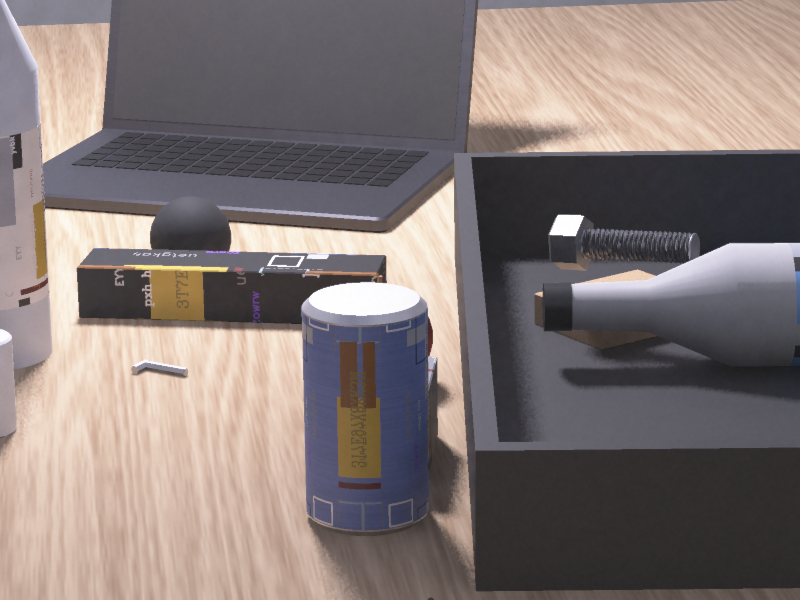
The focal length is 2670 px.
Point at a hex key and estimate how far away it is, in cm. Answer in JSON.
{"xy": [159, 368], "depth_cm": 166.5}
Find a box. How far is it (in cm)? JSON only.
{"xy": [213, 283], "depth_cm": 175.7}
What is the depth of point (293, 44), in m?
2.19
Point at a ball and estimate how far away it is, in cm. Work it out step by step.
Location: (190, 226)
Edges: (153, 222), (228, 224)
Span in the image = √((228 - 153)² + (224 - 222)²) = 75 px
Physical span ≈ 5.2 cm
Distance from the camera = focal length · physical span / span in the image = 2670 · 5.2 / 75 = 185.1 cm
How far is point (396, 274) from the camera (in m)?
1.86
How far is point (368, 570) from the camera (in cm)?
136.3
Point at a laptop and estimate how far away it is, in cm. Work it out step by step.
Location: (276, 110)
Edges: (103, 116), (469, 116)
Span in the image = 469 - 103 = 366 px
Physical span ≈ 31.7 cm
Distance from the camera = focal length · physical span / span in the image = 2670 · 31.7 / 366 = 231.3 cm
